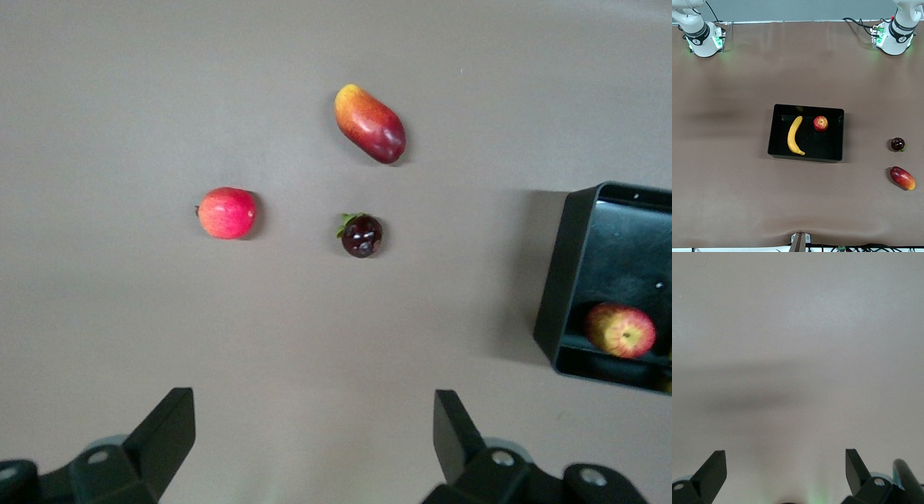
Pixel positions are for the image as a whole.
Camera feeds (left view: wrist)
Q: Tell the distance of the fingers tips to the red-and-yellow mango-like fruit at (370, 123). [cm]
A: 44 centimetres
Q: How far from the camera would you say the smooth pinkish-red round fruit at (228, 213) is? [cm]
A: 56 centimetres
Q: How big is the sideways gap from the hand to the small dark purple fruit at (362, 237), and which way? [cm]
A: Right by 4 centimetres
